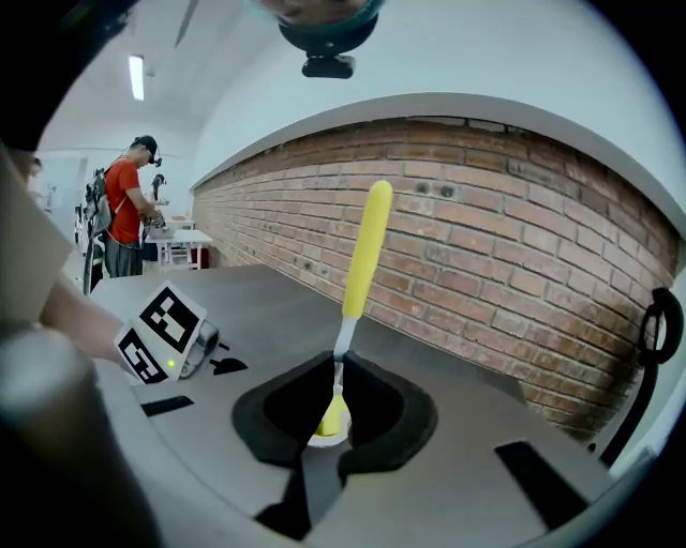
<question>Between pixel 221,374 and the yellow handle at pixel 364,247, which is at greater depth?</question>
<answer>pixel 221,374</answer>
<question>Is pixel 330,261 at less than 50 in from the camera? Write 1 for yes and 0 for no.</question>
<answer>1</answer>
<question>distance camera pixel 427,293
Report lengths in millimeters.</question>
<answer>432</answer>
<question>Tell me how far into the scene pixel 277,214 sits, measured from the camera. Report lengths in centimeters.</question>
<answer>78.8</answer>
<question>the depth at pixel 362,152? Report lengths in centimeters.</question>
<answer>50.0</answer>
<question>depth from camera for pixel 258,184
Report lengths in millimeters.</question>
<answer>886</answer>
